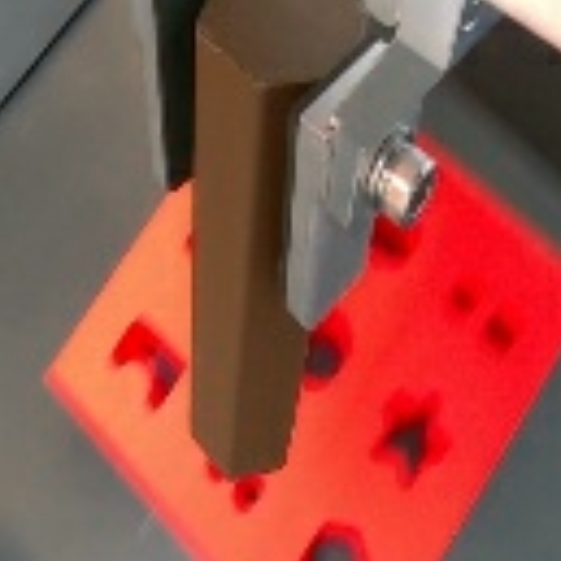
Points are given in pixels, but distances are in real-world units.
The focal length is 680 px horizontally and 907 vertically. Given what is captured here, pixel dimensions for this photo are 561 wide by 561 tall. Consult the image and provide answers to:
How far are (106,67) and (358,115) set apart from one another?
0.451 m

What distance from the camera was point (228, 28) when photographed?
4.96 inches

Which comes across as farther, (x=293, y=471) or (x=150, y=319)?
(x=150, y=319)

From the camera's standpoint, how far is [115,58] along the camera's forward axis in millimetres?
524

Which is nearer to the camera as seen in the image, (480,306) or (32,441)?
(480,306)

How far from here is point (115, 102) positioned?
51.3cm

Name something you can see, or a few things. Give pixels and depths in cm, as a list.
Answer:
- upright brown hexagon (250, 223): 13.3 cm
- board (332, 397): 39.0 cm

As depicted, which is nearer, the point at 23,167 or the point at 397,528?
the point at 397,528

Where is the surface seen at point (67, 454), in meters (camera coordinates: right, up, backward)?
(-0.144, -0.088, -0.443)

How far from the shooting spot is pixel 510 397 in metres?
0.383

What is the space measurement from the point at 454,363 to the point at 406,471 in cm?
5.8

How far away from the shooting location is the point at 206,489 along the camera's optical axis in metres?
0.381

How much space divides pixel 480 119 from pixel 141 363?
0.263 m

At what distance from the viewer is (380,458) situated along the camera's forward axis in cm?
38.0

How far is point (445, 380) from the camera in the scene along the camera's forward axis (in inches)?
15.30

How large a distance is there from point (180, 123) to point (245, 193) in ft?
0.073

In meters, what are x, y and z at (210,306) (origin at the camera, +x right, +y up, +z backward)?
(-0.016, -0.005, -0.154)

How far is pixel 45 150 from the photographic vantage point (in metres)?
0.507
